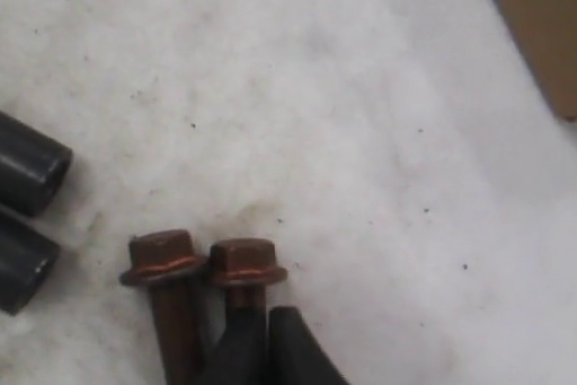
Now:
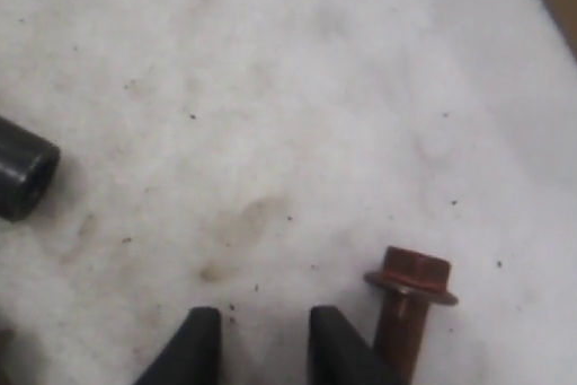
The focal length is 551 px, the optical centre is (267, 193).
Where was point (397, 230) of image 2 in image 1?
[375, 234]
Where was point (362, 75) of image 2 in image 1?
[347, 92]
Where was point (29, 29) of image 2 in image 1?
[44, 40]
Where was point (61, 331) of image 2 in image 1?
[68, 320]
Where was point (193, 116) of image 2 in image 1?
[193, 125]
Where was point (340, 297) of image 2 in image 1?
[323, 294]
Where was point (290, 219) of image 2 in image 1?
[280, 221]
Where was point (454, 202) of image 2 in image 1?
[426, 210]
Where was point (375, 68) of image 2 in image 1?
[359, 86]
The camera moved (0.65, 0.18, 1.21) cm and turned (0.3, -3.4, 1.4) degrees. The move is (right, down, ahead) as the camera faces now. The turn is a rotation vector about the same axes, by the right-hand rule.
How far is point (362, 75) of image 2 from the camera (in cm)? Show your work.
Match in image 1: (347, 92)
Lens distortion: small
Corrected for the turn = (347, 92) rotated by (-0.3, 3.4, -1.4) degrees = (378, 92)
Shift in y = 92 − 75 = 17 px
Pixels from centre = 92 − 193 = -101 px
Depth = (focal length × move down − pixels from centre × move ahead) / shift = (551 × 0.18 − (-101) × 1.21) / 17 = (99.18 − (-122.21)) / 17 = 221.39 / 17 = 13.0 cm
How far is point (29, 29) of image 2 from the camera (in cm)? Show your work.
Match in image 1: (44, 40)
Lens distortion: small
Corrected for the turn = (44, 40) rotated by (-0.3, 3.4, -1.4) degrees = (78, 51)
Shift in x = 78 − 29 = 49 px
Pixels from centre = 78 − 267 = -189 px
Depth = (focal length × move right − pixels from centre × move ahead) / shift = (551 × 0.65 − (-189) × 1.21) / 49 = (358.15 − (-228.69)) / 49 = 586.84 / 49 = 12.0 cm
